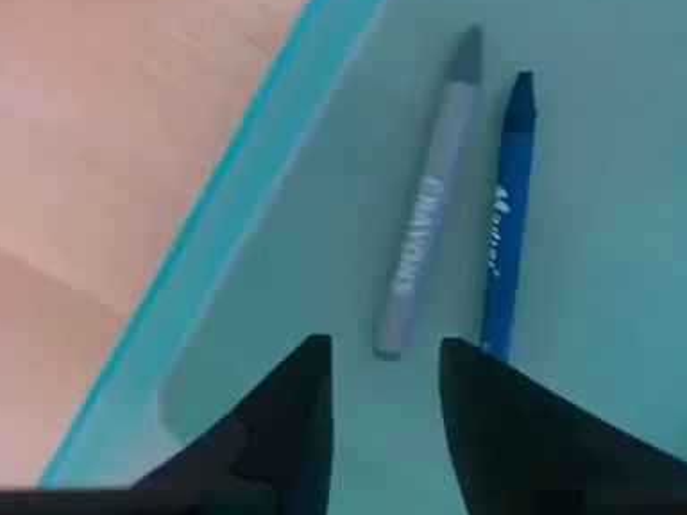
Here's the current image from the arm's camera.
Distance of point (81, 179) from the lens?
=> 16.2 centimetres
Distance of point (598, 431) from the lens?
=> 7.1 centimetres
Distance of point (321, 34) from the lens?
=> 15.3 centimetres
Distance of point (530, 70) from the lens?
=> 15.4 centimetres
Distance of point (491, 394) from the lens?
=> 8.1 centimetres
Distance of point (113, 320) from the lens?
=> 17.3 centimetres
